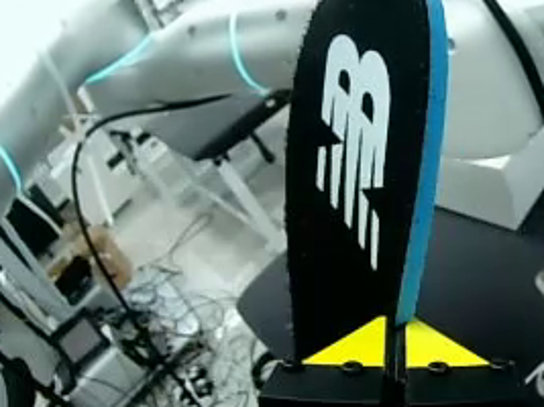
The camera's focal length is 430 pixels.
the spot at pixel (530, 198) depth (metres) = 0.62
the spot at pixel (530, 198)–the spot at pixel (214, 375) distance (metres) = 1.58
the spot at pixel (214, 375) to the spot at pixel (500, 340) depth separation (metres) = 1.31
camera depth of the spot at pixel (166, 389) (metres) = 1.88
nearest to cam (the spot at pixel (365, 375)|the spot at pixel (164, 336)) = spot at pixel (365, 375)
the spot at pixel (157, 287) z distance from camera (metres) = 2.38
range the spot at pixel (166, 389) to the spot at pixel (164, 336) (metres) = 0.27
